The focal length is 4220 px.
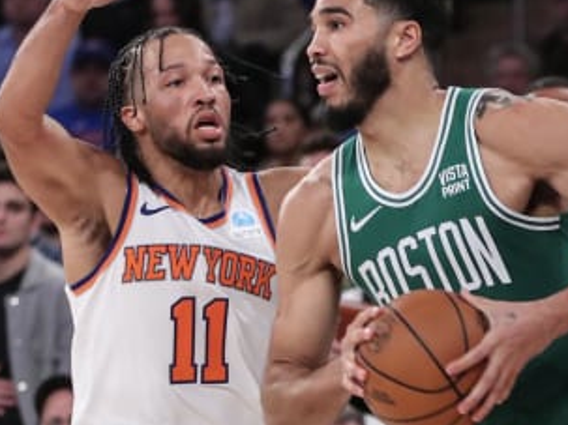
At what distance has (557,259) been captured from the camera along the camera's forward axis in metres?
9.96

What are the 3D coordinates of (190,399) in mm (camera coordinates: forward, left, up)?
(11264, 250, -500)

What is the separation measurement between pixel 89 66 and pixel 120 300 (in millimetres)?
13150

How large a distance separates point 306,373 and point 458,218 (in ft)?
1.90

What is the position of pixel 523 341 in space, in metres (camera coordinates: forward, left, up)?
(9.13, -0.52, -0.28)

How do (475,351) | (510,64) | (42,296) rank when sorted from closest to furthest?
(475,351) < (42,296) < (510,64)

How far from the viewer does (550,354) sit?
994 centimetres

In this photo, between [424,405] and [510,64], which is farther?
[510,64]

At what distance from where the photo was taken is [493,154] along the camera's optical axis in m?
9.90

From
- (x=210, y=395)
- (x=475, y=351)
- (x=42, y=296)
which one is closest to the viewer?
(x=475, y=351)

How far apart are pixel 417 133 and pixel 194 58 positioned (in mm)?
1794

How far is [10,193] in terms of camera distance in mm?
18909

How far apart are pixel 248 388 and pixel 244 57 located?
45.9ft

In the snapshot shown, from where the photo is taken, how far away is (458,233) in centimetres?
990

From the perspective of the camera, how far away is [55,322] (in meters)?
18.8

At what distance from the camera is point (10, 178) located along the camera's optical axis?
62.0 feet

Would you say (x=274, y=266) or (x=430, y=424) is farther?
(x=274, y=266)

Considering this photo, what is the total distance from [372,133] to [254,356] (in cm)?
135

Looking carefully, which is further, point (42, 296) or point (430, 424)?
point (42, 296)

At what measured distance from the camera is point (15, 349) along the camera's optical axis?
61.7 feet

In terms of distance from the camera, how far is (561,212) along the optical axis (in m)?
10.0

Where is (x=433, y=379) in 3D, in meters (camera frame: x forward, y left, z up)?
(9.23, -0.33, -0.37)

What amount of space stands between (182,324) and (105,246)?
1.26 ft
